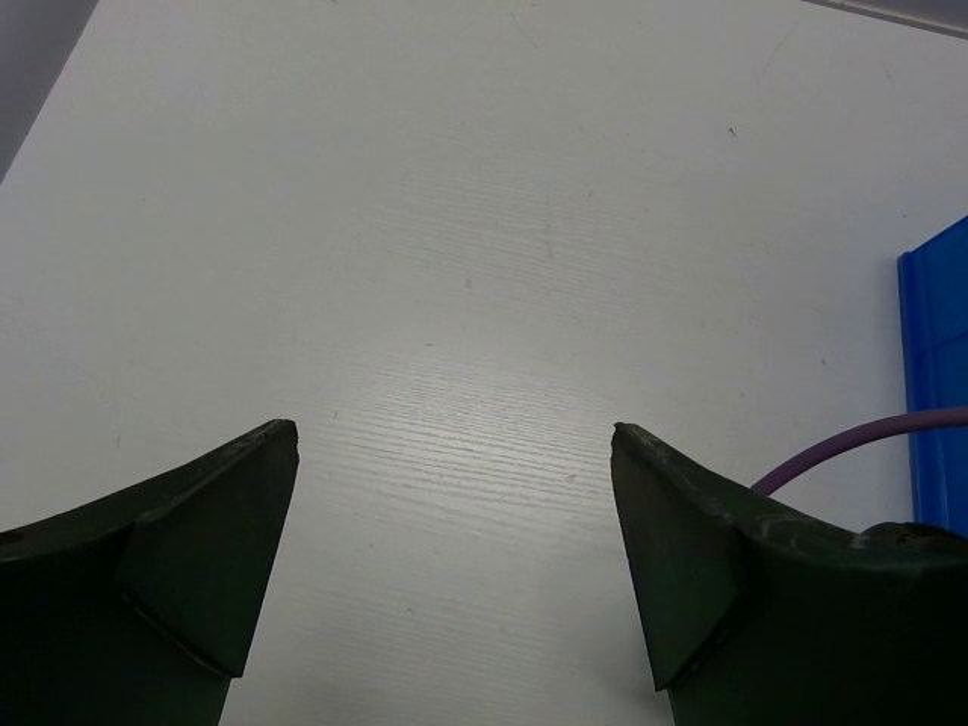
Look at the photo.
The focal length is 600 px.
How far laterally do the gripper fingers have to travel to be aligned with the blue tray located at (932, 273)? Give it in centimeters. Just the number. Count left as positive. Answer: -32.4
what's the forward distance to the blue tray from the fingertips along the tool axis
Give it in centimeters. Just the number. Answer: 23.1
